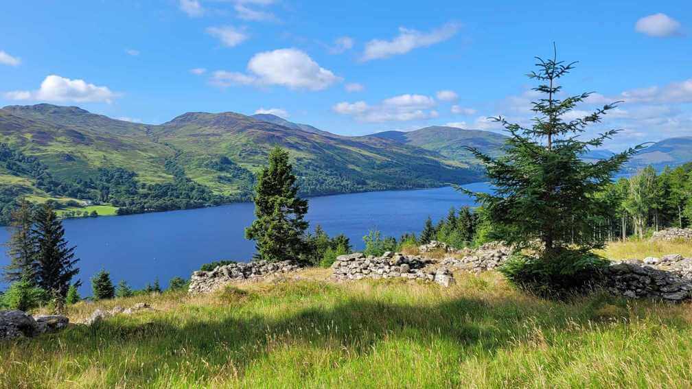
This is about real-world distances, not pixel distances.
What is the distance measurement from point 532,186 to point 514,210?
0.89 meters

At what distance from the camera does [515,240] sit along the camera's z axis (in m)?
10.0

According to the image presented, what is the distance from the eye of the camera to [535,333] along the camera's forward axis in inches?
196

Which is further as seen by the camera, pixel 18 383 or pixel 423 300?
pixel 423 300

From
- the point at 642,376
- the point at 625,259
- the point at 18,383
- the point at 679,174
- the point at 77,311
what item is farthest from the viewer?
the point at 679,174

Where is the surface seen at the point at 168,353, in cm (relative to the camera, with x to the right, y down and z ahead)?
(-300, 269, 529)

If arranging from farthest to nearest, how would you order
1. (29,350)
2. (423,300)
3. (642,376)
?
1. (423,300)
2. (29,350)
3. (642,376)

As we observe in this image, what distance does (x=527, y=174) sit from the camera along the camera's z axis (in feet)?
32.4

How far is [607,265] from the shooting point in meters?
9.78

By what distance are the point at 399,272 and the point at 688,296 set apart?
33.0ft

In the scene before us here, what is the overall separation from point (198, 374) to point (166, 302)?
9.00 meters

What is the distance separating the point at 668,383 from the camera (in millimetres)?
2830

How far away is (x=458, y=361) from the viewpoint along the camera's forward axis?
429 cm

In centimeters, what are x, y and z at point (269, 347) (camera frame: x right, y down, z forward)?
(-125, 250, 512)

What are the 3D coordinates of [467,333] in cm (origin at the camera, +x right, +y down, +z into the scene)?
(217, 248, 558)

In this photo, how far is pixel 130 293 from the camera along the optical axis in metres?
51.5

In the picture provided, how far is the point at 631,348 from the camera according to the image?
414cm

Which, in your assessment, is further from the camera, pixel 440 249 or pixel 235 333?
pixel 440 249

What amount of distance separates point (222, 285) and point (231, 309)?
7.88 metres

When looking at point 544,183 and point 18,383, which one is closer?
point 18,383

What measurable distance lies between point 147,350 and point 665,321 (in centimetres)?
923

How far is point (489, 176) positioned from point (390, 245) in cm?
5050

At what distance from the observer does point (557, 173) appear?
30.9ft
